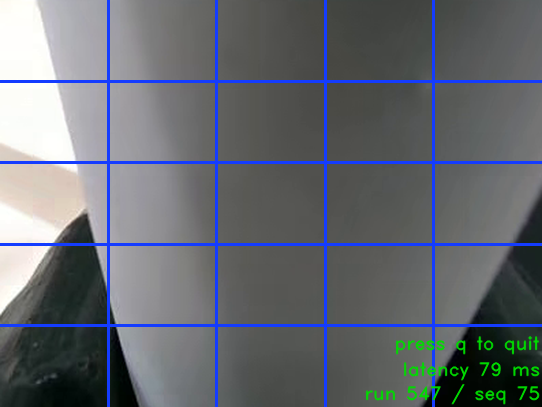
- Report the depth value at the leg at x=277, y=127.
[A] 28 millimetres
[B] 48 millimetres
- [B] 48 millimetres
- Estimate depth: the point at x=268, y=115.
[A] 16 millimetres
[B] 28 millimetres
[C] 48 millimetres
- [C] 48 millimetres
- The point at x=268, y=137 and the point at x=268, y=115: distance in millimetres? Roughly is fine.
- 2 millimetres
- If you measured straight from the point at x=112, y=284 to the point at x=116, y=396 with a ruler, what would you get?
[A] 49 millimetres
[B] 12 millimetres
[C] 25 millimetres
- [B] 12 millimetres
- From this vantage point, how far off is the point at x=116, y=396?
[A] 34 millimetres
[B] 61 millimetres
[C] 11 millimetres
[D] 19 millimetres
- [B] 61 millimetres
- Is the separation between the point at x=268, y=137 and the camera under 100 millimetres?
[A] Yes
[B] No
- [A] Yes
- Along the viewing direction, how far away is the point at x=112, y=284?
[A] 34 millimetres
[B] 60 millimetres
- [B] 60 millimetres
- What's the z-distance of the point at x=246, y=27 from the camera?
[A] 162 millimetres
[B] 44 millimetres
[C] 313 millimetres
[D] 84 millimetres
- [B] 44 millimetres
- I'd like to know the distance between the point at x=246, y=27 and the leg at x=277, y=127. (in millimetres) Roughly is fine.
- 9 millimetres
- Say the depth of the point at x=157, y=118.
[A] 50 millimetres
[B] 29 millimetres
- [A] 50 millimetres
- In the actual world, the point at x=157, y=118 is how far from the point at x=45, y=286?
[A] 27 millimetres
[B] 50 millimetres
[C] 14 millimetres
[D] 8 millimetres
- [A] 27 millimetres
